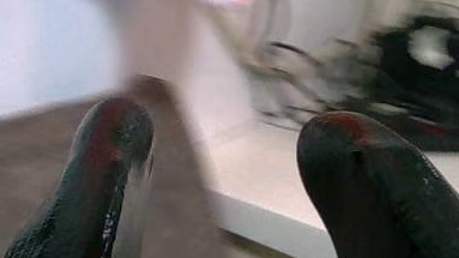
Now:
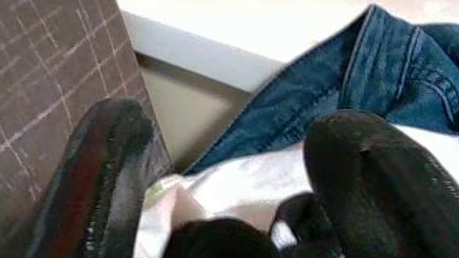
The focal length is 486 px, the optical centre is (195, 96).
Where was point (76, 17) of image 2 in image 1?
[178, 201]
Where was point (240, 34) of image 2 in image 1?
hidden
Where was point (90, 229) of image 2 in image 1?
on the gripper
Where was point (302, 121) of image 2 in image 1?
out of view
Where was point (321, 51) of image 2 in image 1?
hidden
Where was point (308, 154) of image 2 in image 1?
on the gripper
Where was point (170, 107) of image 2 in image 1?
out of view
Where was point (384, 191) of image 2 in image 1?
on the gripper
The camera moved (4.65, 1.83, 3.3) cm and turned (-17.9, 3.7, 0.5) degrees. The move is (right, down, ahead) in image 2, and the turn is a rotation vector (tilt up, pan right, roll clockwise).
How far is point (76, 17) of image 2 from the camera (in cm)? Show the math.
Match in image 1: (178, 201)
Lens distortion: small
Corrected for the turn = (178, 201) rotated by (17.9, -3.7, -0.5) degrees = (147, 48)
Parallax in x = 147 − 76 = 71 px
Pixels from centre = 147 − 195 = -48 px
Depth = (focal length × move right − pixels from centre × move ahead) ÷ parallax = (486 × 4.65 − (-48) × 3.3) ÷ 71 = (2259.9 − (-158.4)) ÷ 71 = 2418.3 ÷ 71 = 34.1 cm
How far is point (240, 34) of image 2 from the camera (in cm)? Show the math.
Match in image 1: hidden, so can't triangulate
Depth ≈ 36.3 cm
